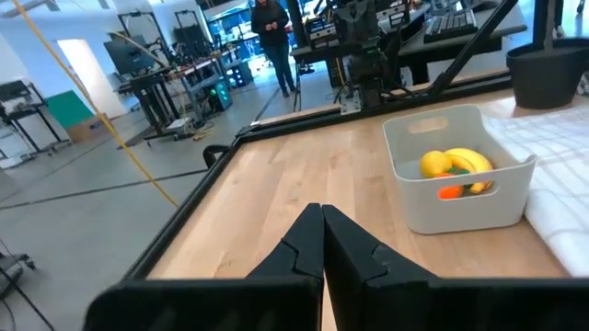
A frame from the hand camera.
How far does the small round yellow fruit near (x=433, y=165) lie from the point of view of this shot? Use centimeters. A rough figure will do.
42 centimetres
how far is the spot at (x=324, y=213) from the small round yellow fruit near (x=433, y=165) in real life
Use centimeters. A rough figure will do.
37 centimetres
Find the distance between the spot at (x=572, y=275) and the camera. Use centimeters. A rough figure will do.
26 centimetres
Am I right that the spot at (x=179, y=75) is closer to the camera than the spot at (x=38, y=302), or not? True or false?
false
